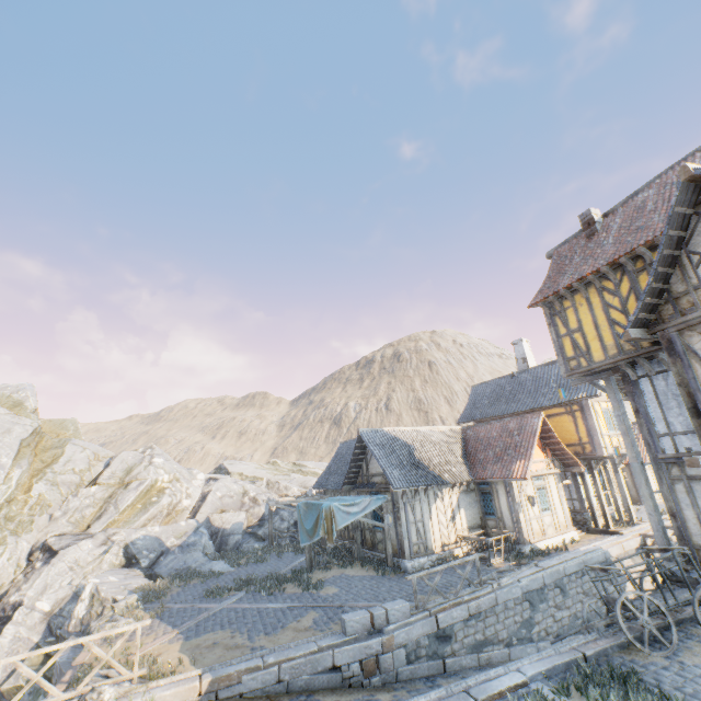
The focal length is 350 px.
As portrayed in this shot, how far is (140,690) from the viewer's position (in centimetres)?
812

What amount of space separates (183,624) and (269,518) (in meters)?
11.4

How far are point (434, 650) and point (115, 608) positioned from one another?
12.2 meters

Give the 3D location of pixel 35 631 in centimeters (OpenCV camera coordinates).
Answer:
(-1410, 1258, 1570)

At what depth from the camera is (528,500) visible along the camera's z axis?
54.9 feet

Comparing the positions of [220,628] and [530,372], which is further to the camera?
[530,372]

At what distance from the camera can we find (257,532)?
2427 cm

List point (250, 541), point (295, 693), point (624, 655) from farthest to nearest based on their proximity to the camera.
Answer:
1. point (250, 541)
2. point (295, 693)
3. point (624, 655)

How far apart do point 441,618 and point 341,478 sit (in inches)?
473

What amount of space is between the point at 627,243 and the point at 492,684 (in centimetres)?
1230

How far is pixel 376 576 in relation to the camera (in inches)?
593

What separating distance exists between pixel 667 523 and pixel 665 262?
19141 millimetres

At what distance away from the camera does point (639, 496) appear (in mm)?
26078

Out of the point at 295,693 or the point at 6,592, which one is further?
the point at 6,592

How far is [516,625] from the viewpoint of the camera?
40.1ft

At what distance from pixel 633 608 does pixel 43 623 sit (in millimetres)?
22963

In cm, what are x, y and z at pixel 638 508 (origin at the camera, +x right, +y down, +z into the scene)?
(1996, 1099, 2433)

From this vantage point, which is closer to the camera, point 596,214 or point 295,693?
point 295,693

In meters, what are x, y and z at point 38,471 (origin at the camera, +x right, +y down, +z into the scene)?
(-20.31, 7.89, 22.84)

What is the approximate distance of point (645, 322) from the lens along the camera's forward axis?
8.82 meters

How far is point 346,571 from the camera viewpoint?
53.4 feet

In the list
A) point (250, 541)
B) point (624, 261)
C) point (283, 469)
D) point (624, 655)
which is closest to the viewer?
point (624, 655)

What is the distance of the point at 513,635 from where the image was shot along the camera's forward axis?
473 inches
